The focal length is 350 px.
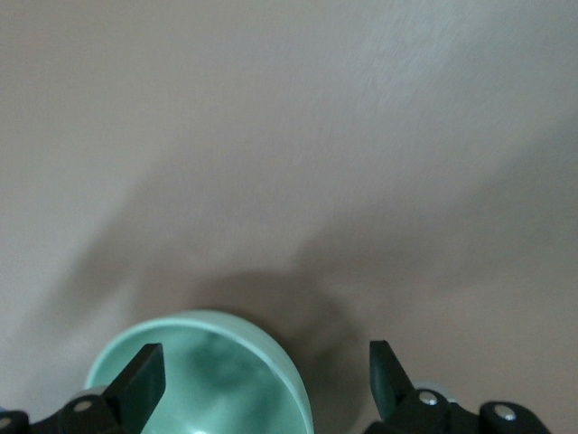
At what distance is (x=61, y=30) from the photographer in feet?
0.753

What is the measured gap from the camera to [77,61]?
0.231 metres

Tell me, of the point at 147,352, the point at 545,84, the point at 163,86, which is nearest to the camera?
the point at 147,352

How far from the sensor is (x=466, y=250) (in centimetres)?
20.3

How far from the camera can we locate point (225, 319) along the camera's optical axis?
0.704 ft

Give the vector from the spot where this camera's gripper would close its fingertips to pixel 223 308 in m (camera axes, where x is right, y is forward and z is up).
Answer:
(-0.035, 0.072, -0.001)

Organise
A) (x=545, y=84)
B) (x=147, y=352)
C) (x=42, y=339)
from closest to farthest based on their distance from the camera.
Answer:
(x=147, y=352)
(x=545, y=84)
(x=42, y=339)

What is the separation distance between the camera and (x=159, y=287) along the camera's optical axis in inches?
9.55

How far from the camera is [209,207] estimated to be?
0.747 ft

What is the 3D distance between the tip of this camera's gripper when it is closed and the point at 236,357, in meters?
0.078

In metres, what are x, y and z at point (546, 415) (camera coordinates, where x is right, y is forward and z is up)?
(0.153, 0.207, -0.117)

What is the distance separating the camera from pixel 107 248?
0.246 m

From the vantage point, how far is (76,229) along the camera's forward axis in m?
0.248

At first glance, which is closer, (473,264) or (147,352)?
(147,352)

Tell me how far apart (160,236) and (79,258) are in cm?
6.8

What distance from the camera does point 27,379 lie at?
0.903 ft

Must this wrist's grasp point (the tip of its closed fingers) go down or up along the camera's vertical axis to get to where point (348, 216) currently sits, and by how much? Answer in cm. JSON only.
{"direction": "up", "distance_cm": 6.1}

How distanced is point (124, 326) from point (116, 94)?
0.162 meters

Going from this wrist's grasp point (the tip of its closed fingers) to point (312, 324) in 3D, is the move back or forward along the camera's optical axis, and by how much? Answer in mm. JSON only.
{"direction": "forward", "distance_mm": 62}

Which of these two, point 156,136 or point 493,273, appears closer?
point 493,273

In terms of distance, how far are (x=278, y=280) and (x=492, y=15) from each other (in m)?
0.192

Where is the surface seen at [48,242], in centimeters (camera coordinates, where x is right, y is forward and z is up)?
(-17.8, 25.4, -1.8)

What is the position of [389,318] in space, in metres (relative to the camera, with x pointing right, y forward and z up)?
(0.061, 0.216, -0.062)

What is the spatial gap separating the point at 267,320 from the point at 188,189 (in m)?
0.101

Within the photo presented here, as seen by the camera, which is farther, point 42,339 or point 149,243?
point 42,339

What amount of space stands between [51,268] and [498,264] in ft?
0.994

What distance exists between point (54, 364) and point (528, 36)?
15.06 inches
